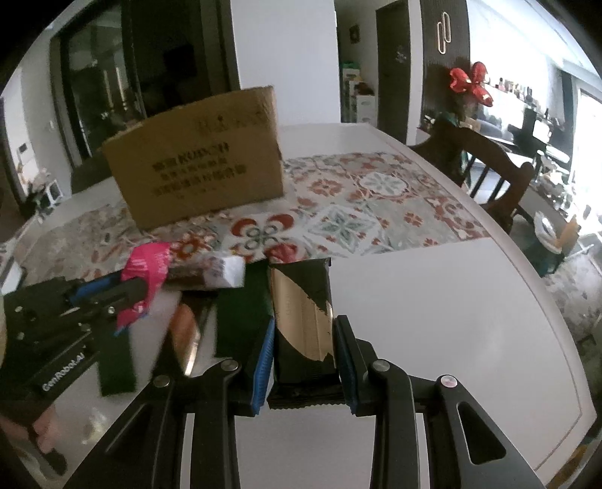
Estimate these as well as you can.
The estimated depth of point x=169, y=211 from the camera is 28.1 centimetres.
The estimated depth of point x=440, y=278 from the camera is 19.6 centimetres.
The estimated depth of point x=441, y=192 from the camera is 31.0 centimetres.
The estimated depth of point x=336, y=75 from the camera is 107.9 centimetres.
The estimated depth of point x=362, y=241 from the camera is 23.9 centimetres.
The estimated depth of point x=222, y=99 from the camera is 19.8 centimetres.
